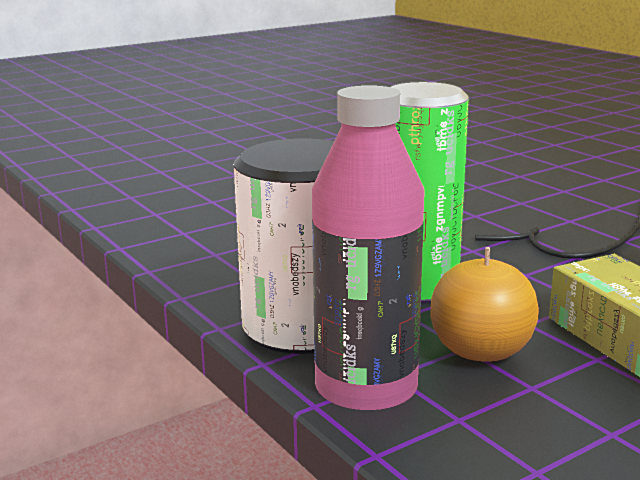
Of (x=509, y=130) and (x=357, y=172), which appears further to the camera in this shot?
(x=509, y=130)

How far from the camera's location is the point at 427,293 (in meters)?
0.559

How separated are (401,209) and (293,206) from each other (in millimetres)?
75

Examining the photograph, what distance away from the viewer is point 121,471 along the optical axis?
1.635 metres

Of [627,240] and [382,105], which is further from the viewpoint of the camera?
[627,240]

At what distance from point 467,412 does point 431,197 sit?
0.468ft

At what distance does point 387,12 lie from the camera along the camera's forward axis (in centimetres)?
179.5

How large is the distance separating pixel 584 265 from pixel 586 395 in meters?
0.097

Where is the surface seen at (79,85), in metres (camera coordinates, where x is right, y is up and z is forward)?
(-0.329, 0.211, 1.202)

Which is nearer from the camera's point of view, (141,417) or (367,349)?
(367,349)

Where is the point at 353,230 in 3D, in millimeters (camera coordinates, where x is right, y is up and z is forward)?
(16, 4, 416)

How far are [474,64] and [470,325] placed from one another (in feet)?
2.959

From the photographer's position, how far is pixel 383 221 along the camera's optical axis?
1.358ft

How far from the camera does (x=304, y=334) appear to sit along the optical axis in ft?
1.633

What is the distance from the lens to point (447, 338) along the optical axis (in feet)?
1.583

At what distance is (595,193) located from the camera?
76.0cm

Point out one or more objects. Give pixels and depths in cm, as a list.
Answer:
- bottle (367, 257): 42.0 cm

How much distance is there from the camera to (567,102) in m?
1.073
